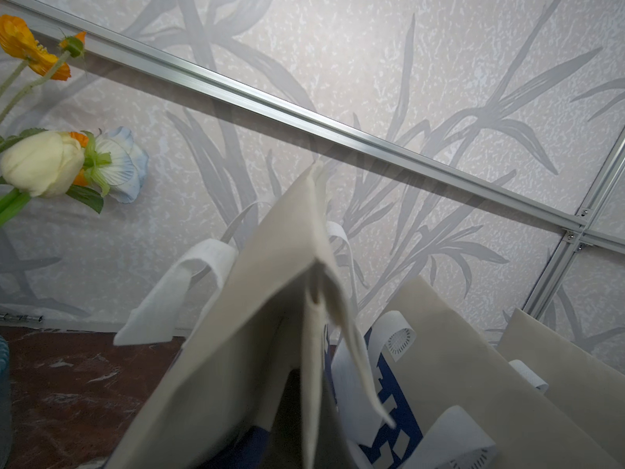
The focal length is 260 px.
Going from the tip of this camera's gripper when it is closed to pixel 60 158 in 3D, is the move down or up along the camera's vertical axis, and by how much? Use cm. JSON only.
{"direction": "up", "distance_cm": 9.7}

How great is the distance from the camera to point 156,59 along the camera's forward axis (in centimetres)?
33.1

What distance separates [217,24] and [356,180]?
317mm

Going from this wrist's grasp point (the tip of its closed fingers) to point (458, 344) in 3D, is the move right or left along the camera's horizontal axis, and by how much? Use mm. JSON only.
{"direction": "right", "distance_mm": 111}

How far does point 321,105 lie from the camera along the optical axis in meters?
0.444

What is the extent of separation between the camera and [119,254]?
420 millimetres

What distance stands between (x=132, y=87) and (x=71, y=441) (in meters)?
0.406

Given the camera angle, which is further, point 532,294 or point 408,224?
point 532,294

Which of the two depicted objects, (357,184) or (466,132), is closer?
(357,184)

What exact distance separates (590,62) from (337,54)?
1.909 feet

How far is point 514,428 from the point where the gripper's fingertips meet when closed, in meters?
0.141

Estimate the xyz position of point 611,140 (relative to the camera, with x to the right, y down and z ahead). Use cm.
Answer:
(74.3, -22.0, 66.4)

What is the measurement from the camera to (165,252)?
1.448 ft

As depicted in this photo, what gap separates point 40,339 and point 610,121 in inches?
47.46

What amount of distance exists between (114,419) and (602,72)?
1070 mm

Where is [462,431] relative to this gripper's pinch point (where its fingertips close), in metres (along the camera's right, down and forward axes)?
(0.098, 0.067, 0.074)

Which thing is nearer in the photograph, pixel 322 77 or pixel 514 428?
pixel 514 428

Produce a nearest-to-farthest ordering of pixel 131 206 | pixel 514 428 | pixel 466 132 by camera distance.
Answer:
pixel 514 428, pixel 131 206, pixel 466 132

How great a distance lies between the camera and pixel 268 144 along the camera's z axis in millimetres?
438

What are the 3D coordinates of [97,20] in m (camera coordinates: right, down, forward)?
(-0.272, -0.254, 0.326)

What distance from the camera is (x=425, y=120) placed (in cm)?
51.1

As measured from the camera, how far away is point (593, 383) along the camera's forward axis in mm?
219

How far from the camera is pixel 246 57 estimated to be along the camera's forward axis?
15.30 inches

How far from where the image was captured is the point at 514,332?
0.915 feet

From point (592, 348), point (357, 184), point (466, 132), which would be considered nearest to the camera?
point (357, 184)

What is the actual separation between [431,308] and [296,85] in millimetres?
366

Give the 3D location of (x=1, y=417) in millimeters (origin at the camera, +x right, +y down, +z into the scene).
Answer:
(-280, 154, 230)
